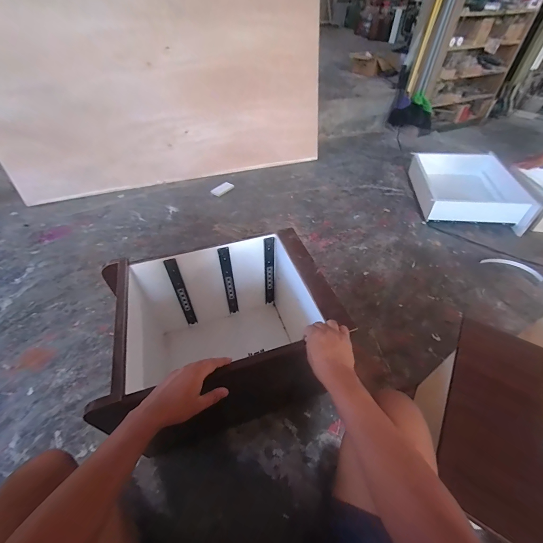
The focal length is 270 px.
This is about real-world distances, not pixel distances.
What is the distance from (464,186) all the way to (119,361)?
2076mm

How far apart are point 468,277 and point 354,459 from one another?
129.0 centimetres

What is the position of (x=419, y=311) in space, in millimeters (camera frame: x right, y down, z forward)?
(654, 176, 1195)

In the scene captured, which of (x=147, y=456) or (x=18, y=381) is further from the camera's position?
(x=18, y=381)

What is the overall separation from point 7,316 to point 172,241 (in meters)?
0.79

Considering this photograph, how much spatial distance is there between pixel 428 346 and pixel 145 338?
1099mm

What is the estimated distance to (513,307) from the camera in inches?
47.94

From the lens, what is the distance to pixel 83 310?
1.18 meters

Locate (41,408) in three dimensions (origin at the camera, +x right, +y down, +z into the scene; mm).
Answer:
(-791, 472, 929)

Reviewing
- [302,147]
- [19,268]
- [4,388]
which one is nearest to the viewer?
[4,388]

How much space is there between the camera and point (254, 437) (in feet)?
2.79

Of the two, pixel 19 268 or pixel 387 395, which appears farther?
pixel 19 268

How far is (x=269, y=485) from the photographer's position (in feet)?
2.51

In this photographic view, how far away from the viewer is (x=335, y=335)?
537 millimetres

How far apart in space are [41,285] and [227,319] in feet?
3.21

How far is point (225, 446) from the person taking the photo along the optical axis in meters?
0.83

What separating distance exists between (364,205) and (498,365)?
54.98 inches

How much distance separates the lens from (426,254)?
146.3 cm

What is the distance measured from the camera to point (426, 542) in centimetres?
30.4

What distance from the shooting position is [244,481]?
2.525ft

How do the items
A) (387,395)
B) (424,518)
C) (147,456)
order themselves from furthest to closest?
(147,456)
(387,395)
(424,518)

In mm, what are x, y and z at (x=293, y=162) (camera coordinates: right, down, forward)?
(191, -950, 2346)

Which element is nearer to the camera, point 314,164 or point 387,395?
point 387,395
